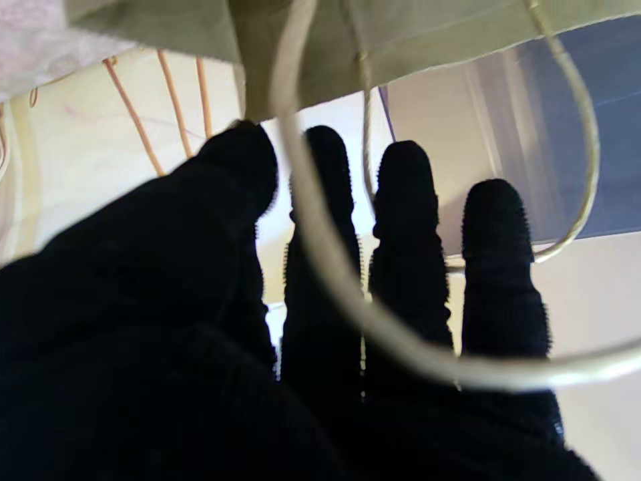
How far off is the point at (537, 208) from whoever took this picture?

44.7 cm

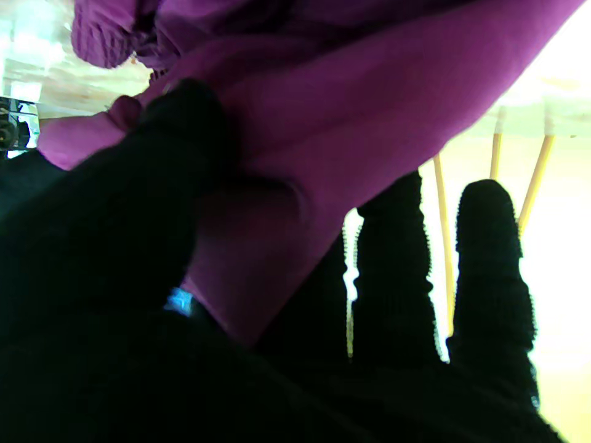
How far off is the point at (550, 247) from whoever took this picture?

45.1 cm

